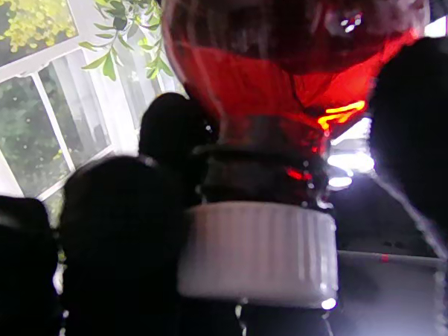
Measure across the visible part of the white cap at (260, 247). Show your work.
Actual size ≈ 1.8 cm
Edge pixels: (255, 302), (265, 203)
Size in pixels = √((265 - 255)² + (302 - 203)²) = 100 px
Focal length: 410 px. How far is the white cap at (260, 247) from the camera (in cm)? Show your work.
Distance from the camera = focal length · actual size / size in pixels = 410 · 1.8 / 100 = 7.4 cm
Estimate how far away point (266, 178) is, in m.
0.080
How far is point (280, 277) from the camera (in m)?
0.072
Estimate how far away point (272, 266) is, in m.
0.072
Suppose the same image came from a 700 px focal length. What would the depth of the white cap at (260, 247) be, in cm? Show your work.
Distance from the camera = focal length · actual size / size in pixels = 700 · 1.8 / 100 = 12.6 cm
